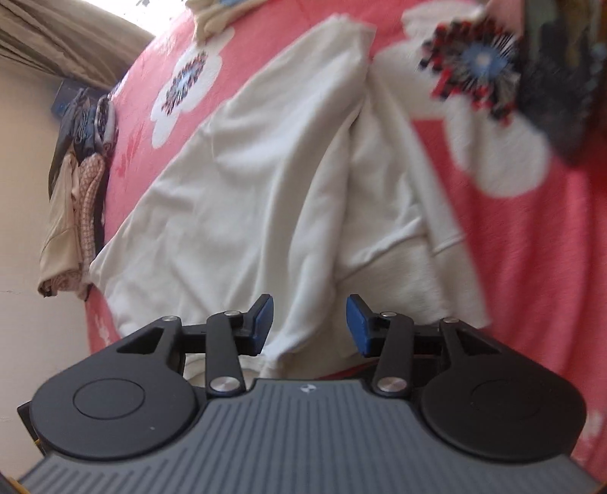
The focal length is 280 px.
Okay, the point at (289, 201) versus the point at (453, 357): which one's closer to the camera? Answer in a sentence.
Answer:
Depth-wise, of the point at (289, 201) and the point at (453, 357), the nearer is the point at (453, 357).
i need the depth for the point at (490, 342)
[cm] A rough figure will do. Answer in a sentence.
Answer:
Relative to the camera, the point at (490, 342) sits at a depth of 7 centimeters.
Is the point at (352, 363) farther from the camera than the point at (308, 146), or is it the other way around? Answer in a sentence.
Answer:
Measured from the camera, the farther of the point at (352, 363) and the point at (308, 146) is the point at (308, 146).
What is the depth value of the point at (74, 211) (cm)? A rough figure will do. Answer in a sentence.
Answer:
The camera is separated from the point at (74, 211) by 46 centimeters.
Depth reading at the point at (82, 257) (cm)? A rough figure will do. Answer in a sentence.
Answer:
The picture puts the point at (82, 257) at a depth of 46 centimeters.
